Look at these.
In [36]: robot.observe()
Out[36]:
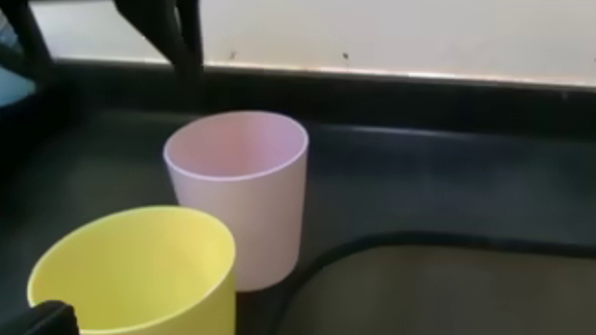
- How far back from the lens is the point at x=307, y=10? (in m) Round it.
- 0.48 m
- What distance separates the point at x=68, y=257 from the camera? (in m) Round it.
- 0.26 m
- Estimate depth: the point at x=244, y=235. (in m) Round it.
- 0.31 m
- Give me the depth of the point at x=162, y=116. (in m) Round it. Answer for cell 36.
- 0.55 m
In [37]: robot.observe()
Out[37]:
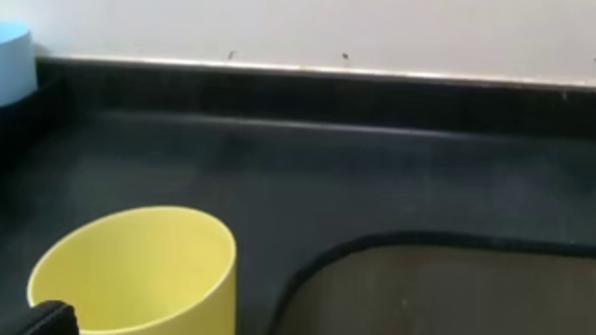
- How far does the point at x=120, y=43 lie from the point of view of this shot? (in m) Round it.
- 0.54 m
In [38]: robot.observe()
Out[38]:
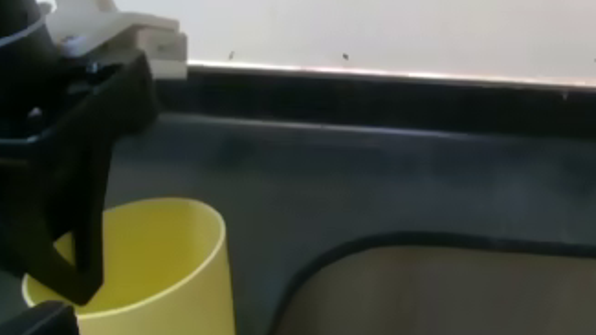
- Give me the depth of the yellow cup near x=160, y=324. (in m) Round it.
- 0.22 m
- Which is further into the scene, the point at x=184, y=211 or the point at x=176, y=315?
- the point at x=184, y=211
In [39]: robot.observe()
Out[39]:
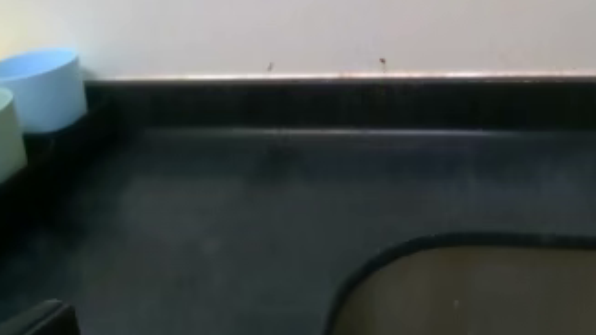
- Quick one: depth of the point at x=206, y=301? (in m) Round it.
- 0.36 m
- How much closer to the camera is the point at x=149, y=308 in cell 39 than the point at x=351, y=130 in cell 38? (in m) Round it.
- 0.14 m
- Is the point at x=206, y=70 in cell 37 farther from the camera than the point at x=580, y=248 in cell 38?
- yep
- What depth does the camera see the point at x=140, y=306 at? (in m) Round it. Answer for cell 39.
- 0.37 m
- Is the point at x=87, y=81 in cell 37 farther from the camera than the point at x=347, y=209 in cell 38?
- yep
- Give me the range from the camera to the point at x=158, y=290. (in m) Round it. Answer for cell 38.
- 0.28 m
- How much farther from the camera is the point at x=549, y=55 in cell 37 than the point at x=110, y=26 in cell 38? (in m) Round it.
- 0.19 m
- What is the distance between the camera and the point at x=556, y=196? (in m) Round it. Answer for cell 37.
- 0.40 m
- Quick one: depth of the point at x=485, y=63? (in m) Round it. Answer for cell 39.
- 0.46 m
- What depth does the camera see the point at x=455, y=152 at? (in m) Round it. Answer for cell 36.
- 0.46 m
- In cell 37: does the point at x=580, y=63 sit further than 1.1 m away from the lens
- nope
